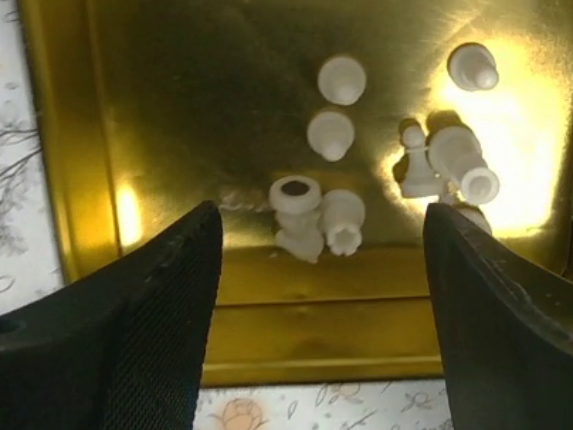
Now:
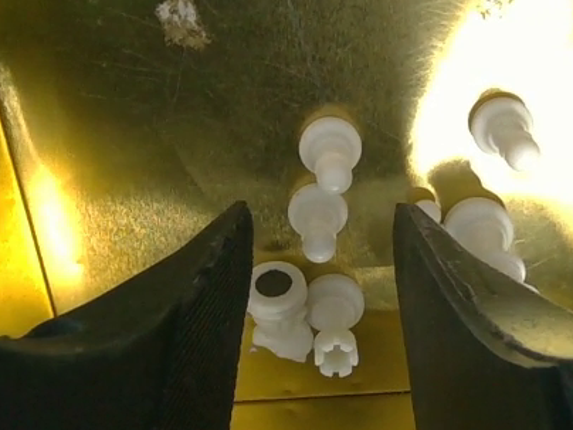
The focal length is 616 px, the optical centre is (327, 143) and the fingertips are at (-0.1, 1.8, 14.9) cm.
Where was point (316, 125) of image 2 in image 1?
[332, 61]
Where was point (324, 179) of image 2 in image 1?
[337, 104]
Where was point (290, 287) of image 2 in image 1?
[308, 191]
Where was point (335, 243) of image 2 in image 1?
[344, 157]
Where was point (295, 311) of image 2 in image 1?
[311, 213]
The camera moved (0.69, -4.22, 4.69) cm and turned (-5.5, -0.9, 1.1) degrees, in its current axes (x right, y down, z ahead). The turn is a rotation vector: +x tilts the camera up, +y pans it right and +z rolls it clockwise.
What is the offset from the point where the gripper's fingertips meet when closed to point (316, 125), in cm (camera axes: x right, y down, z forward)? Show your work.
Match in image 1: (332, 61)
Lens distortion: small
Without the rotation = (332, 61) rotated by (5.5, 0.9, -1.1) degrees = (340, 0)
Parallax in y = 0 - 125 = -125 px
Pixels from centre = 0 - 143 = -143 px
Depth = (focal length * move down - pixels from centre * move ahead) / parallax = (616 * (-4.22) - (-143) * 4.69) / (-125) = (-2599.52 - (-670.67)) / (-125) = -1928.85 / (-125) = 15.4 cm
Right of the camera = (x - centre x) * depth / focal length = (316 - 327) * 15.4 / 616 = -0.3 cm
Down from the camera = (y - centre y) * depth / focal length = (125 - 143) * 15.4 / 616 = -0.4 cm
Offset = (right, down, depth) - fingertips = (-0.3, -0.4, 15.4) - (-0.1, 1.8, 14.9) = (-0.2, -2.2, 0.5) cm
If I closed now, would that point be between the fingertips? no
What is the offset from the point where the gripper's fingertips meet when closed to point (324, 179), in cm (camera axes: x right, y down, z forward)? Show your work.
Match in image 1: (337, 104)
Lens distortion: small
Without the rotation = (337, 104) rotated by (5.5, 0.9, -1.1) degrees = (346, 44)
Parallax in y = 44 - 179 = -135 px
Pixels from centre = 44 - 143 = -99 px
Depth = (focal length * move down - pixels from centre * move ahead) / parallax = (616 * (-4.22) - (-99) * 4.69) / (-135) = (-2599.52 - (-464.31)) / (-135) = -2135.21 / (-135) = 15.8 cm
Right of the camera = (x - centre x) * depth / focal length = (324 - 327) * 15.8 / 616 = -0.1 cm
Down from the camera = (y - centre y) * depth / focal length = (179 - 143) * 15.8 / 616 = 0.9 cm
Offset = (right, down, depth) - fingertips = (-0.1, 0.9, 15.8) - (-0.1, 1.8, 14.9) = (0.0, -0.9, 0.9) cm
If I closed now, would that point be between the fingertips? maybe
